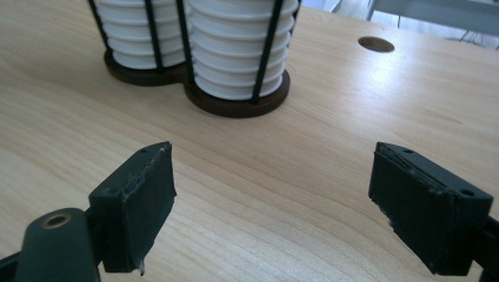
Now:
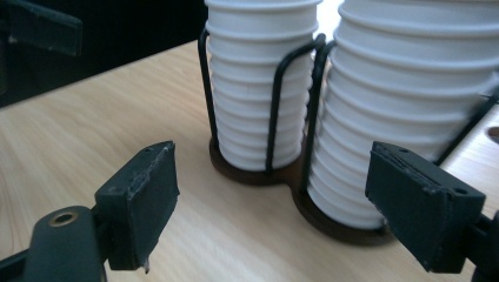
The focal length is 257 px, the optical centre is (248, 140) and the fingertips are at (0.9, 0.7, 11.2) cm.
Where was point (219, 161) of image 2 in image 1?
[115, 67]
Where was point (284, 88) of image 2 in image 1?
out of view
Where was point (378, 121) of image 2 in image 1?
out of view
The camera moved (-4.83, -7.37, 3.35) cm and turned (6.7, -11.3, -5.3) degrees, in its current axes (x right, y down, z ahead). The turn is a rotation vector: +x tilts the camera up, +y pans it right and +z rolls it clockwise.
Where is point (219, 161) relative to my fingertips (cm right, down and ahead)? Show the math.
Same point in image 1: (115, 67)
Lens distortion: small
Without the rotation = (115, 67) rotated by (-6.7, 11.3, 5.3) degrees = (182, 94)
Shift in y = 94 - 161 = -67 px
Pixels from centre = 94 - 140 = -46 px
Depth = (focal length × move down - pixels from centre × move ahead) / shift = (257 × (-7.37) - (-46) × 3.35) / (-67) = (-1894.09 - (-154.1)) / (-67) = -1739.99 / (-67) = 26.0 cm
Right of the camera = (x - centre x) × depth / focal length = (219 - 248) × 26.0 / 257 = -2.9 cm
Down from the camera = (y - centre y) × depth / focal length = (161 - 140) × 26.0 / 257 = 2.1 cm
From the fingertips = (right, down, depth) - fingertips = (-2.9, 2.1, 26.0) - (0.9, 0.7, 11.2) = (-3.8, 1.4, 14.8) cm
Between the fingers? no
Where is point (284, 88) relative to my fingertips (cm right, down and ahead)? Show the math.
Same point in image 1: out of view, so can't triangulate
Depth by eye ≈ 19.0 cm
Right of the camera = (x - centre x) × depth / focal length = (284 - 248) × 19.0 / 257 = 2.7 cm
Down from the camera = (y - centre y) × depth / focal length = (88 - 140) × 19.0 / 257 = -3.8 cm
From the fingertips = (right, down, depth) - fingertips = (2.7, -3.8, 19.0) - (0.9, 0.7, 11.2) = (1.8, -4.5, 7.8) cm
Between the fingers? no
